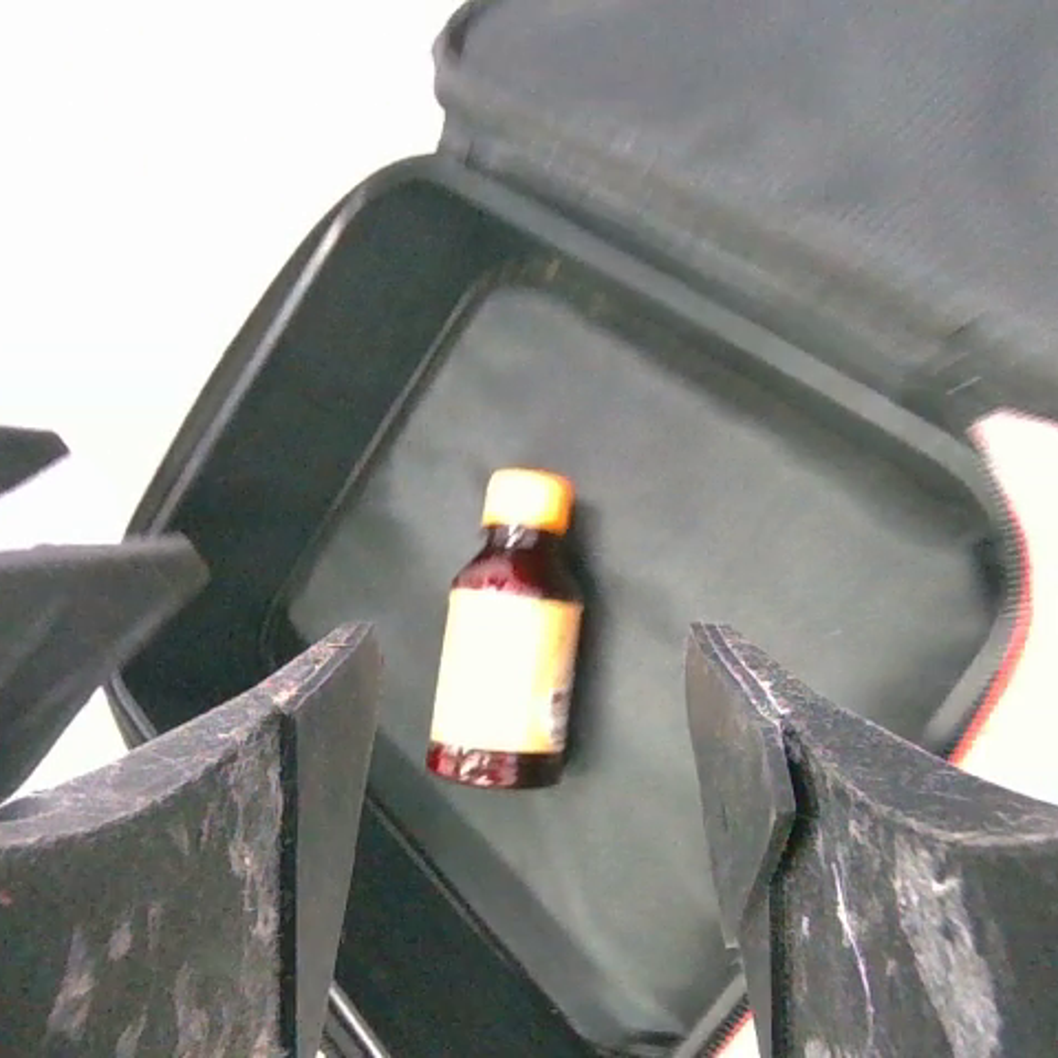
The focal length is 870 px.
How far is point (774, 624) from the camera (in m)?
0.282
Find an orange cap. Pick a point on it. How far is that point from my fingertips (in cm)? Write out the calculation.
Where the fingertips would meet: pixel (530, 639), depth ≈ 14.9 cm
Orange cap: pixel (525, 497), depth ≈ 29.5 cm
Forward = object depth - fingertip depth = 29.5 - 14.9 = 14.6 cm
Right of the fingertips ≈ -0.8 cm
Down from the fingertips ≈ -3.0 cm
Distance = √(forward² + right² + down²) = √(14.6² + (-0.8)² + (-3.0)²) = 14.9 cm
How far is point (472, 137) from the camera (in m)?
0.263
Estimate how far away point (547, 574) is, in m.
0.293
